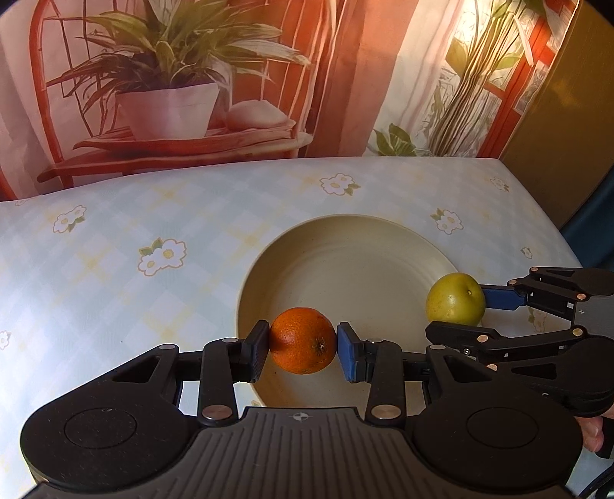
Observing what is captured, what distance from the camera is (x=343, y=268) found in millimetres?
240

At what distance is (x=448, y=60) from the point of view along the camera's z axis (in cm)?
34.2

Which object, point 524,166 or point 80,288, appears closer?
point 80,288

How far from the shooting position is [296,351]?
0.133m

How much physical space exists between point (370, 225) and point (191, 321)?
0.555 feet

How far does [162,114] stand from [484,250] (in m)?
0.442

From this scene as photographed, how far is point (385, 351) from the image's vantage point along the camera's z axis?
9.6 centimetres

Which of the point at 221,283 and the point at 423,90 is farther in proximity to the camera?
the point at 423,90

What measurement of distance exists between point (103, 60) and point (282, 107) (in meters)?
0.260

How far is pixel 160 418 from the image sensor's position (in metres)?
0.054

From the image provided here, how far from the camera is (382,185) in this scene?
32.5cm

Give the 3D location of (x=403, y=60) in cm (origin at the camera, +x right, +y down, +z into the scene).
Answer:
(15.5, -30.0, 33.9)

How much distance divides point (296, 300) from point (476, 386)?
164 millimetres

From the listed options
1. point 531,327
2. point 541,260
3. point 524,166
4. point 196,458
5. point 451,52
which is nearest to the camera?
point 196,458

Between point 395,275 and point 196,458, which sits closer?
point 196,458

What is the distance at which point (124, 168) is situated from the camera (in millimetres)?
367

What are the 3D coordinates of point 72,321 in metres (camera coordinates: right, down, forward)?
(-0.191, 0.052, 0.179)

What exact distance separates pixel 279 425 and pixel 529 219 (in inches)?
18.97

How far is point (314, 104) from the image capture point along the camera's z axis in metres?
0.376

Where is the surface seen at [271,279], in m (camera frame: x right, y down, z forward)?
(-0.023, 0.015, 0.213)

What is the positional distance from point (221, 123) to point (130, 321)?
287 mm

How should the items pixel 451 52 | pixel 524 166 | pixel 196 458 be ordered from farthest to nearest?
pixel 524 166 → pixel 451 52 → pixel 196 458

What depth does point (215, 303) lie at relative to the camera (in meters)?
0.212
